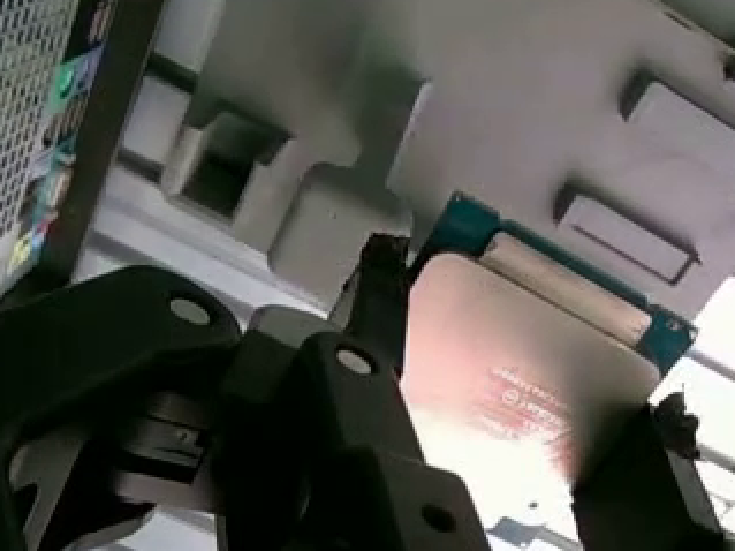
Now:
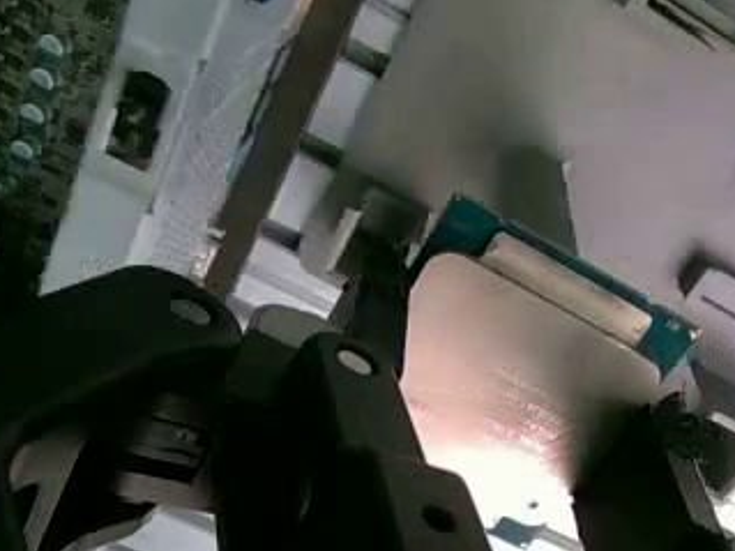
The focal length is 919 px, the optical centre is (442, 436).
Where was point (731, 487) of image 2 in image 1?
hidden
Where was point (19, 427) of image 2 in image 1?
on the gripper
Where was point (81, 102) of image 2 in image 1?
out of view
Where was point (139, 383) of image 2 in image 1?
on the gripper
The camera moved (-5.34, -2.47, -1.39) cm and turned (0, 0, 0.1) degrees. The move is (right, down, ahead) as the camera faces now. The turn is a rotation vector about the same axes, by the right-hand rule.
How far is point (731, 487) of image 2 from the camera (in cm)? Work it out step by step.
Same point in image 1: hidden, so can't triangulate
Estimated depth: about 38.2 cm
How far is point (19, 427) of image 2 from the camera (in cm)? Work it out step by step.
Same point in image 1: it moves with the camera, so can't triangulate
Estimated depth: about 8.0 cm
